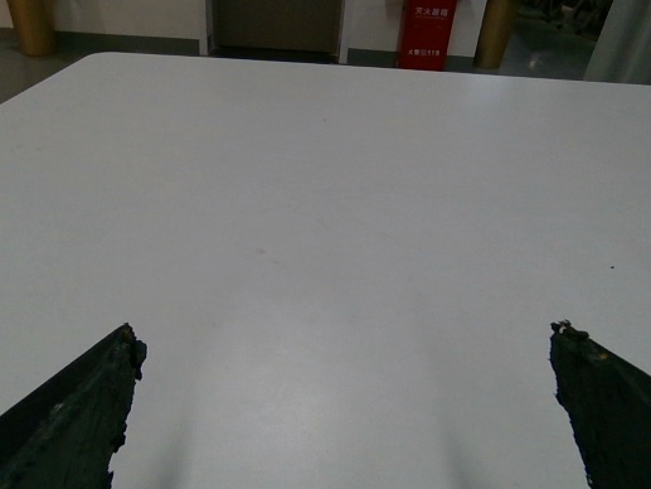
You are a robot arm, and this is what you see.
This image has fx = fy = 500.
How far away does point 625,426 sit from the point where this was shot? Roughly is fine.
84 millimeters

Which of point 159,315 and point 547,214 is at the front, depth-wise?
Point 159,315

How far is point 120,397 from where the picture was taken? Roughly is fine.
89 millimeters

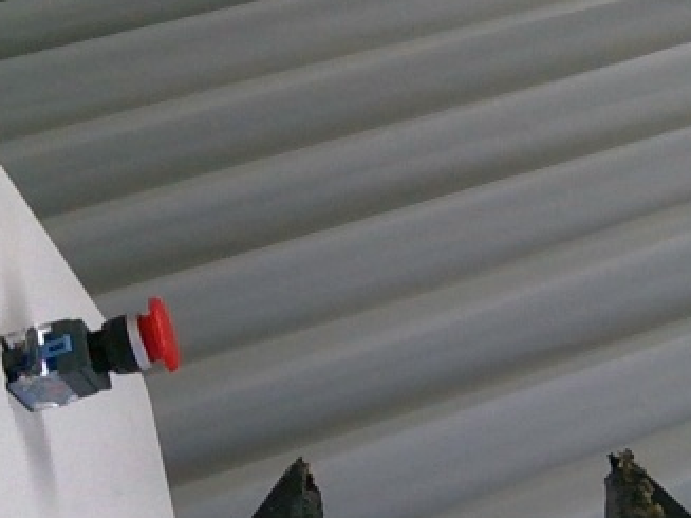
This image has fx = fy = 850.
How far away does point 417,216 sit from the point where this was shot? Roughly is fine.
1099 millimeters

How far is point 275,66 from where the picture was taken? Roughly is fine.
1236 millimeters

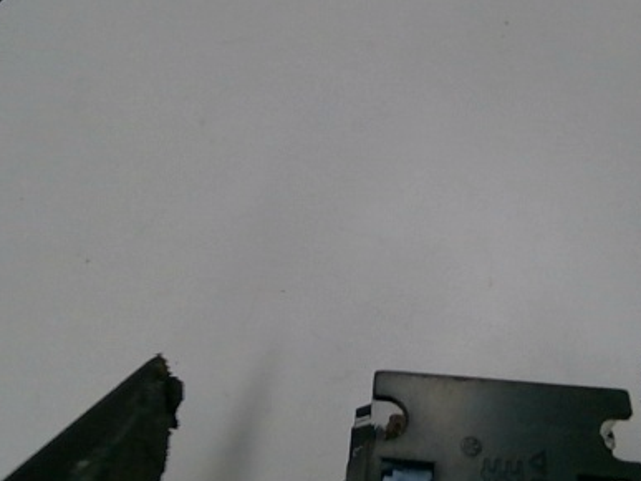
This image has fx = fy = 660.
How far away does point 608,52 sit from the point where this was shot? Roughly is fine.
272 millimeters

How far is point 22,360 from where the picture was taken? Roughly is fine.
194 millimeters

